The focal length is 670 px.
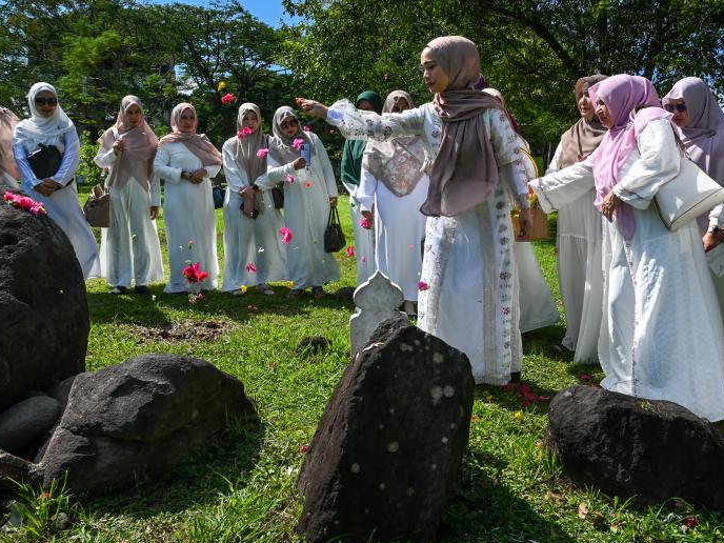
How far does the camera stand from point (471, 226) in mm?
4571

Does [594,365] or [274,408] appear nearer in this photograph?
[274,408]

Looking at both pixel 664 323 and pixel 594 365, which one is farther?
pixel 594 365

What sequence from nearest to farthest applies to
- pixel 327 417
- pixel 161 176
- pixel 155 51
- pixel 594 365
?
pixel 327 417 → pixel 594 365 → pixel 161 176 → pixel 155 51

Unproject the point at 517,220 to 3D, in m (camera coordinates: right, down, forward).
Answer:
(1.09, -0.36, 4.64)

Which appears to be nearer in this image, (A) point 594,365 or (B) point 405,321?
(B) point 405,321

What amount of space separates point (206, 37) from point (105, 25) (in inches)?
170

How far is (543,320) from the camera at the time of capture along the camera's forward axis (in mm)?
6109

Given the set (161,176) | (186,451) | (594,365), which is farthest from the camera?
(161,176)

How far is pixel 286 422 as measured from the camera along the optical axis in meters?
3.95

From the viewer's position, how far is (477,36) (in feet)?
40.3

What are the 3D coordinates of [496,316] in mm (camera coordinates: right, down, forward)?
(921, 305, 4579)

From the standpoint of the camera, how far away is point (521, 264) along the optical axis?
240 inches

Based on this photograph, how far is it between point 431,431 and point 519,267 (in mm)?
3567

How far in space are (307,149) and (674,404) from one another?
18.3ft

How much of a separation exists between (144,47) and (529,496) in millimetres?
29866

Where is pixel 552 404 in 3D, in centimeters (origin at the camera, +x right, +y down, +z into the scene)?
(98, 68, 344)

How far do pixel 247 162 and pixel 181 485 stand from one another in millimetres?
5293

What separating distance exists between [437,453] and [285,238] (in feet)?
17.1

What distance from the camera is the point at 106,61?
2661 cm

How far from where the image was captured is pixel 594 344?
512 cm

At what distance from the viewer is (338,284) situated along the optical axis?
28.3 ft

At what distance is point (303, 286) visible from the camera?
806 cm
